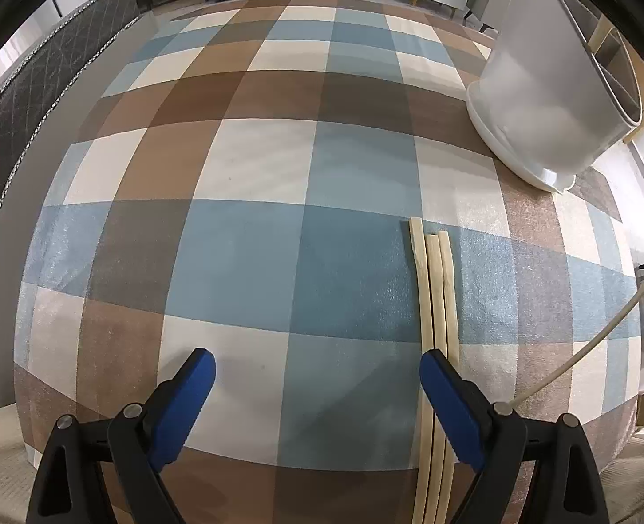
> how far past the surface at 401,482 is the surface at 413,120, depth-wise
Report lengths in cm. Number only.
6.6
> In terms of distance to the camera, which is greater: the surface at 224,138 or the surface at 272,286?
surface at 224,138
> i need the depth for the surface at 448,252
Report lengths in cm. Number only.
13.0
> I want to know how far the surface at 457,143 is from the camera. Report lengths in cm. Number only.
15.8
